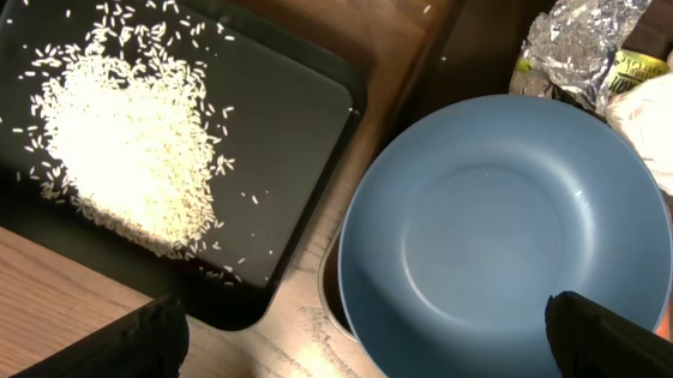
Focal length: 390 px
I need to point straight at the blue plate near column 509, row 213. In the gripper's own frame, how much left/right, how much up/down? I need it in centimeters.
You'd move 10.3 centimeters to the right and 7.2 centimeters down.
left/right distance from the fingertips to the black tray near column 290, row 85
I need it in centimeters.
Approximately 5.2 centimeters to the left.
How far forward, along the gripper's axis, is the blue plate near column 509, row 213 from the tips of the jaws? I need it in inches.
6.6 inches forward.
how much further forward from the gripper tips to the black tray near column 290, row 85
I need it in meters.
Around 0.203 meters to go.
